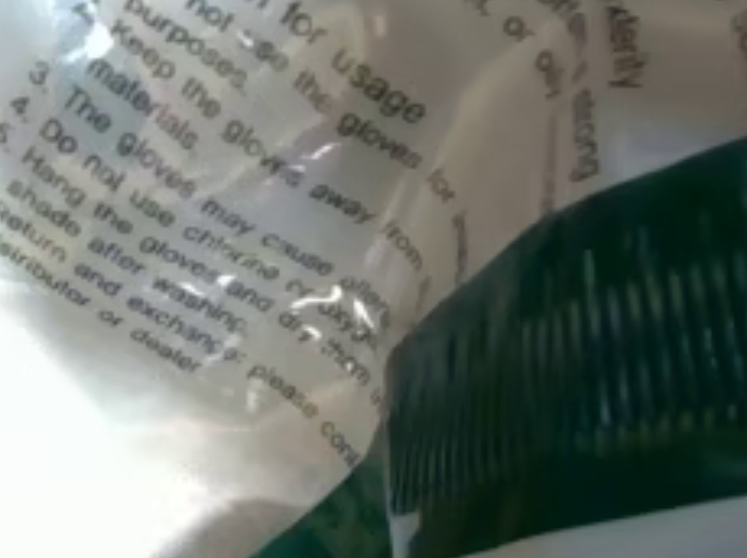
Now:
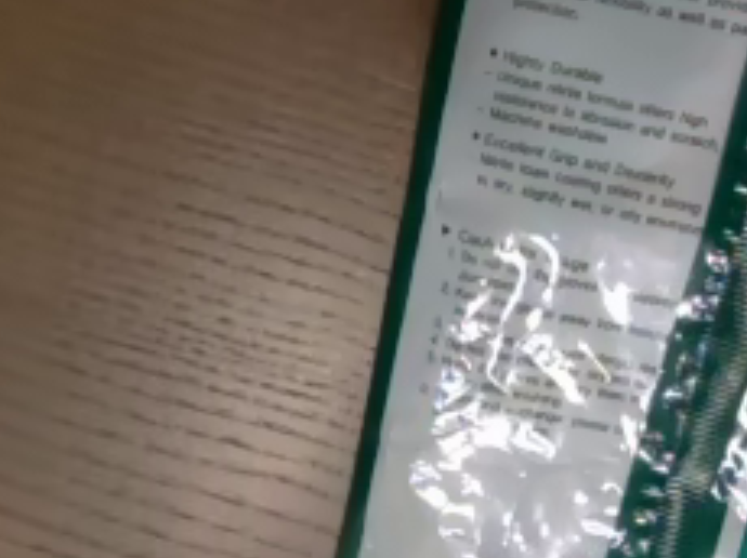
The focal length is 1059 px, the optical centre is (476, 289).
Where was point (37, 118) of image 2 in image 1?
out of view
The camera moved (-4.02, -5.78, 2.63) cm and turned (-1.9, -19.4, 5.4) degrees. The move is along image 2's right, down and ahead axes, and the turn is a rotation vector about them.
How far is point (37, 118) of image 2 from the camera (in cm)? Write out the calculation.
Match in image 1: out of view, so can't triangulate
Depth by eye ≈ 20.7 cm
